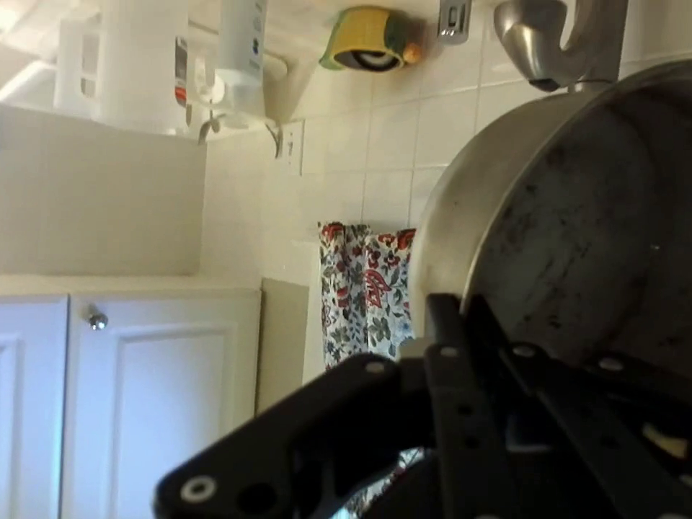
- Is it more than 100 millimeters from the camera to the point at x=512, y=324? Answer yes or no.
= Yes.
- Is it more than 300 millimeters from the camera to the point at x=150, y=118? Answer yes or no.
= Yes.
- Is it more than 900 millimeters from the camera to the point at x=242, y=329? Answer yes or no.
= Yes.
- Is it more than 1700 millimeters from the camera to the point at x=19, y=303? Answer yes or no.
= No.
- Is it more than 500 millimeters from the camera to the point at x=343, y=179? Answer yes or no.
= Yes.
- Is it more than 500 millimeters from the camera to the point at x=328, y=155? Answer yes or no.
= Yes.
